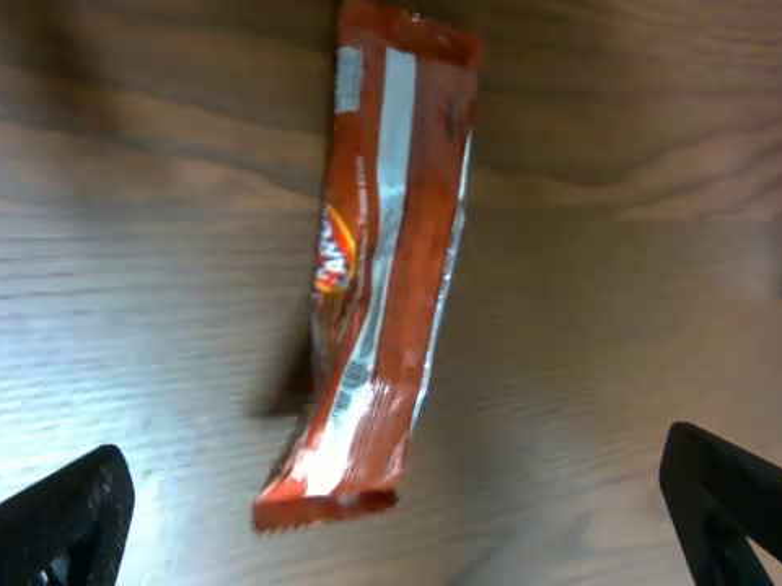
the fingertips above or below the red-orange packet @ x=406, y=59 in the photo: below
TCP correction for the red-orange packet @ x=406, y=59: 0.007 m to the right / 0.069 m up
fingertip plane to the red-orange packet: 0.105 m
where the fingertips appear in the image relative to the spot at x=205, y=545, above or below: above
